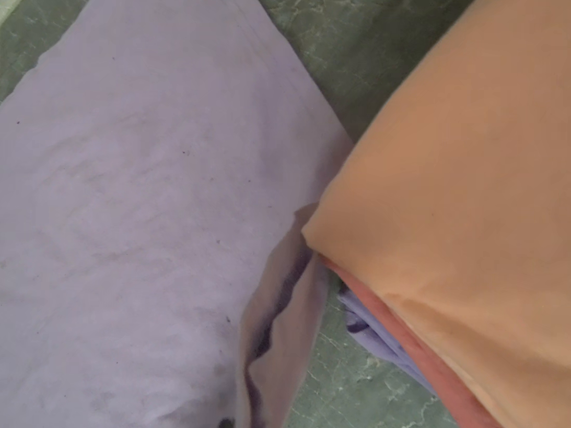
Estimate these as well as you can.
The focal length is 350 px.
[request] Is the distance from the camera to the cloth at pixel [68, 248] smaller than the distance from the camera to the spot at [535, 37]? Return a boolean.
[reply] False
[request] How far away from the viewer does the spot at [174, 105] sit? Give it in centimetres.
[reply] That's 27.6 centimetres.
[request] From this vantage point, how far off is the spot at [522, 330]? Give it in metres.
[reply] Somewhere near 0.129 metres.
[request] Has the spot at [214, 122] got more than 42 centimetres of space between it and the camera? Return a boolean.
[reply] False
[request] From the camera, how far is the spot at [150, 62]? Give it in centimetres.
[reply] 28.8 centimetres, roughly.
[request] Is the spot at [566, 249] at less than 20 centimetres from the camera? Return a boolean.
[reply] True
